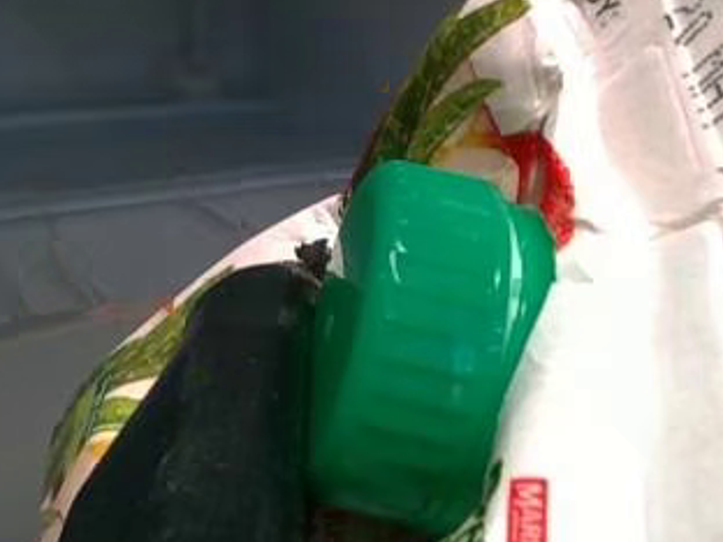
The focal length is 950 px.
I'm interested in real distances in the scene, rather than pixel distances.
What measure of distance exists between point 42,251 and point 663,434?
0.268 metres

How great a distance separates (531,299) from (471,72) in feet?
0.090

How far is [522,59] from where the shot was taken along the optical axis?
3.31 inches

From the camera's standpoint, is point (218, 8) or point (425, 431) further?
point (218, 8)

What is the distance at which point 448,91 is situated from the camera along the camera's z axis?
0.092m

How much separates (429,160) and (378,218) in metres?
0.020

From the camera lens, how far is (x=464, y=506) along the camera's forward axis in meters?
0.069

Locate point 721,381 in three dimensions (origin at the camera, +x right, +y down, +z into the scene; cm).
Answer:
(2.4, 0.7, 6.6)

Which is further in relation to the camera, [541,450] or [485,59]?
[485,59]

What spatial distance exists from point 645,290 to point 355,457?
0.025 m

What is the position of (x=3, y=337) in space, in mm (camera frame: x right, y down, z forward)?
(-101, 19, 264)

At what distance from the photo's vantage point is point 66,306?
280mm

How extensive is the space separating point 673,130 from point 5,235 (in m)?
0.271

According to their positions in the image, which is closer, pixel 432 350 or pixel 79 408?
pixel 432 350

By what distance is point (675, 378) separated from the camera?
0.220ft

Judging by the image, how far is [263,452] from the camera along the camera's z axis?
6.5cm

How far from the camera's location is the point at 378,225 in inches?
2.87

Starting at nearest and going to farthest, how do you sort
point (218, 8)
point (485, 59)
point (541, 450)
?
1. point (541, 450)
2. point (485, 59)
3. point (218, 8)

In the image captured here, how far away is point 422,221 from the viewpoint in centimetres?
7.2

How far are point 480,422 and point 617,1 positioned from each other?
0.130ft

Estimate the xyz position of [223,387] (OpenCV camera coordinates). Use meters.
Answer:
(-0.010, 0.008, 0.068)

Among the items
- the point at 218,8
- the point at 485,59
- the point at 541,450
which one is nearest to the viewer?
the point at 541,450

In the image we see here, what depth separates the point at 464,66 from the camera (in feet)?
0.296
